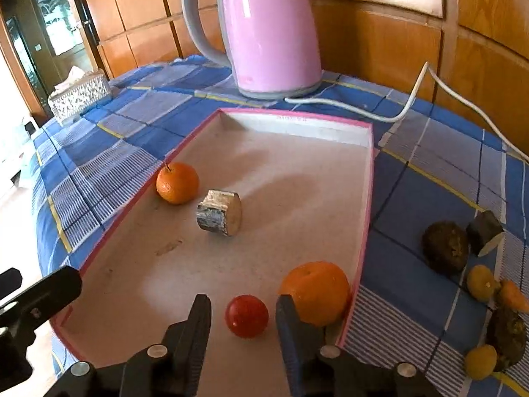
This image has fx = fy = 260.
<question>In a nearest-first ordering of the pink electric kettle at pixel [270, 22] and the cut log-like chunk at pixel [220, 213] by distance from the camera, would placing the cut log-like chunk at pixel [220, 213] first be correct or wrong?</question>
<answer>correct</answer>
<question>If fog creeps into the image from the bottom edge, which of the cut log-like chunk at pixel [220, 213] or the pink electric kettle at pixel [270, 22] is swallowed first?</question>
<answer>the cut log-like chunk</answer>
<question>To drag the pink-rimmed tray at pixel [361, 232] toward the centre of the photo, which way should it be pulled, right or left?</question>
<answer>left</answer>
